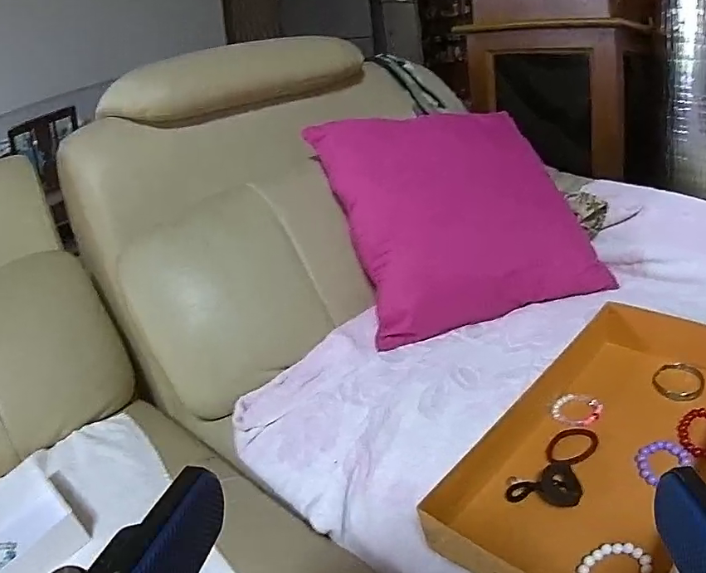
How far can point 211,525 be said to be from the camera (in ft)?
0.332

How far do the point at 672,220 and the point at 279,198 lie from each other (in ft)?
2.223

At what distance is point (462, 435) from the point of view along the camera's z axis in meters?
0.502

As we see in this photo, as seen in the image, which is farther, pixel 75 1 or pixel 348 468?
pixel 75 1

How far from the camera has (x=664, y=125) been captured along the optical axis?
1.096m

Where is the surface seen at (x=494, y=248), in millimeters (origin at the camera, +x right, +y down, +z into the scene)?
(195, -54, 686)

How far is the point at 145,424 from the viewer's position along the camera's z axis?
65.6cm

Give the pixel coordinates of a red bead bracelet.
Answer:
(703,434)

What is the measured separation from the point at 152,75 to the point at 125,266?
0.323 m

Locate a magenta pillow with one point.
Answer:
(461, 220)

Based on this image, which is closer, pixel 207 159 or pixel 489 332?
pixel 489 332

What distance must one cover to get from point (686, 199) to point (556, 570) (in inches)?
31.91

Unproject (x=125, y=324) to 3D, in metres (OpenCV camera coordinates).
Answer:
(-0.350, 0.052, 0.723)

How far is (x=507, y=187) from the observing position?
73.9 cm

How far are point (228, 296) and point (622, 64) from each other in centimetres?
98.7

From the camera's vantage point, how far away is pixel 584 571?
1.036 feet

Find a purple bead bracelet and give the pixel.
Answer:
(662, 458)

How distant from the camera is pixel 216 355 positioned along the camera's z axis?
66.2 centimetres

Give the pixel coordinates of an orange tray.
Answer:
(486, 461)

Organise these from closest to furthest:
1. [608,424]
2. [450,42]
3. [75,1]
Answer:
[608,424] < [75,1] < [450,42]

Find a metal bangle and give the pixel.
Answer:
[677,380]

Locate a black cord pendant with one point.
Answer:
[557,471]

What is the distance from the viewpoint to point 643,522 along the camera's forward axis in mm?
339
